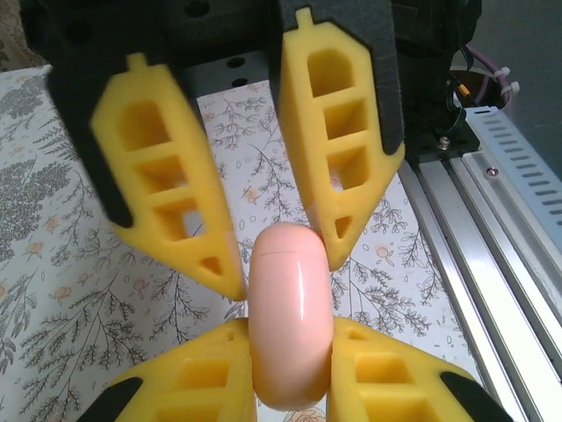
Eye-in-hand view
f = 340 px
(1) Need depth of the spot at pixel 68,54 from the camera.
[A] 0.07 metres
[B] 0.05 metres
Solution: [A] 0.07 metres
(2) Depth to the spot at pixel 115,260, please.
[A] 0.62 metres
[B] 0.43 metres
[C] 0.30 metres
[D] 0.90 metres
Solution: [C] 0.30 metres
(3) I'm trying to tell which is farther from the camera, the spot at pixel 70,121 or the spot at pixel 433,264.
[A] the spot at pixel 70,121
[B] the spot at pixel 433,264
Solution: [B] the spot at pixel 433,264
(4) Can you tell how far the spot at pixel 215,375 is from the camera?
[A] 0.14 metres
[B] 0.07 metres
[C] 0.04 metres
Solution: [B] 0.07 metres
